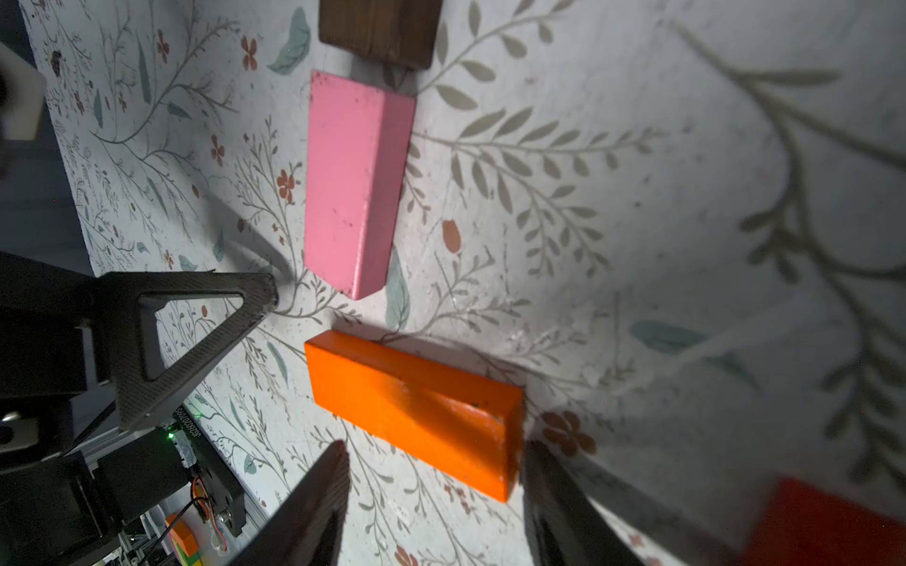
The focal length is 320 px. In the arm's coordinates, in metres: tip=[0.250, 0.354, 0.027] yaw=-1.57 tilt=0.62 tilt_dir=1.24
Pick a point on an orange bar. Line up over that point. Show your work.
Orange bar: at (445, 413)
Going straight down, the gripper lands at: (448, 449)
Offset right in the image ≈ -0.001 m
Offset up in the image ≈ 0.012 m
Image right, in the arm's axes = (cos(yaw), sin(yaw)) = (cos(-1.57), sin(-1.57)) = (0.001, -1.000)
Image up, in the arm's axes = (-sin(yaw), cos(yaw)) = (1.000, 0.001)
Move = offset right × image right + offset up × image up = -0.001 × (0.001, -1.000) + 0.012 × (1.000, 0.001) = (0.012, 0.001) m
New position = tip + move = (0.250, 0.354) + (0.012, 0.001) = (0.262, 0.355) m
Length of the move = √(0.012² + 0.001²) = 0.012 m
Already lined up (within 0.02 m)? 0.012 < 0.02, so yes
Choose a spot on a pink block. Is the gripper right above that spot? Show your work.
Pink block: at (360, 119)
Going straight down, the gripper lands at: (448, 449)
Offset right in the image ≈ -0.026 m
Offset up in the image ≈ 0.090 m
Image right, in the arm's axes = (cos(yaw), sin(yaw)) = (cos(-1.57), sin(-1.57)) = (0.001, -1.000)
Image up, in the arm's axes = (-sin(yaw), cos(yaw)) = (1.000, 0.001)
Move = offset right × image right + offset up × image up = -0.026 × (0.001, -1.000) + 0.090 × (1.000, 0.001) = (0.090, 0.026) m
New position = tip + move = (0.250, 0.354) + (0.090, 0.026) = (0.340, 0.380) m
Length of the move = √(0.090² + 0.026²) = 0.094 m
Lined up (within 0.02 m)? 0.094 ≥ 0.02, so no
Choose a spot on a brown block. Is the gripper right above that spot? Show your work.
Brown block: at (388, 30)
Going straight down, the gripper lands at: (448, 449)
Offset right in the image ≈ -0.015 m
Offset up in the image ≈ 0.107 m
Image right, in the arm's axes = (cos(yaw), sin(yaw)) = (cos(-1.57), sin(-1.57)) = (0.001, -1.000)
Image up, in the arm's axes = (-sin(yaw), cos(yaw)) = (1.000, 0.001)
Move = offset right × image right + offset up × image up = -0.015 × (0.001, -1.000) + 0.107 × (1.000, 0.001) = (0.107, 0.015) m
New position = tip + move = (0.250, 0.354) + (0.107, 0.015) = (0.357, 0.369) m
Length of the move = √(0.107² + 0.015²) = 0.108 m
Lined up (within 0.02 m)? 0.108 ≥ 0.02, so no
